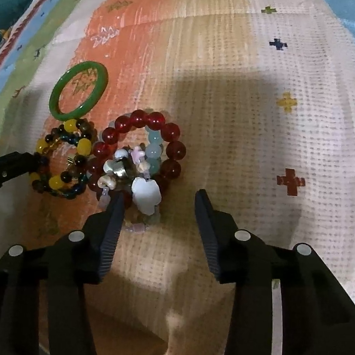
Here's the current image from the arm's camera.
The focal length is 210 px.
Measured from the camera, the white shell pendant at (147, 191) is 5in away.
